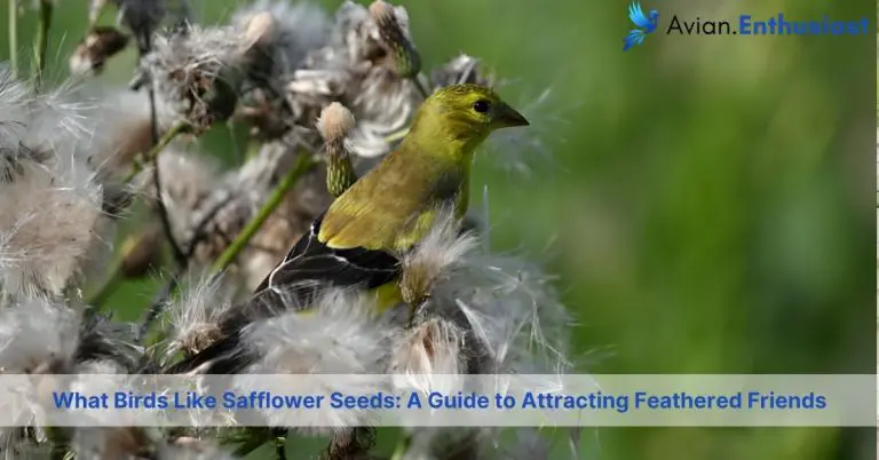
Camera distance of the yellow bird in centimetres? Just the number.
45.7
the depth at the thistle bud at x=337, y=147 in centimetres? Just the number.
46.4
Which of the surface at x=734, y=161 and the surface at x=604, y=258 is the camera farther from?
surface at x=604, y=258
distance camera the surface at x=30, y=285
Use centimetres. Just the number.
42.3
